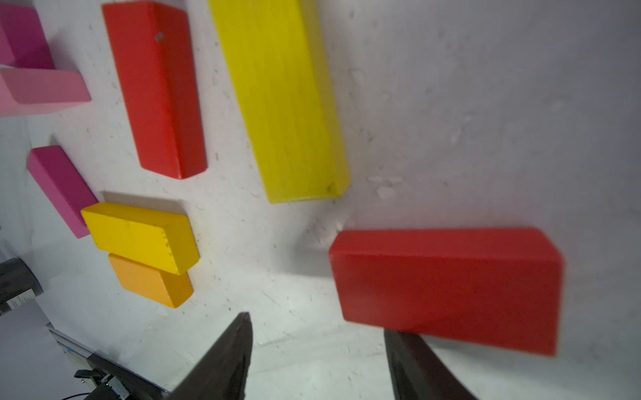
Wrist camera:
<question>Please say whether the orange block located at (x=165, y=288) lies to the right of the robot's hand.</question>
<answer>nope</answer>
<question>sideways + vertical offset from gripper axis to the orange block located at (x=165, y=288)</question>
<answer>left 95 millimeters and down 23 millimeters</answer>
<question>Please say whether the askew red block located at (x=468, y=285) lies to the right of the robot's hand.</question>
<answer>yep</answer>
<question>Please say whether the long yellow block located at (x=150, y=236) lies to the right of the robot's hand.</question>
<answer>nope</answer>
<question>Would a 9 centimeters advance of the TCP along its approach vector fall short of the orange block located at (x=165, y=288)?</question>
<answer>nope</answer>
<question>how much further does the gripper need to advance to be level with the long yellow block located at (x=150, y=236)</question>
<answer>40 millimeters</answer>
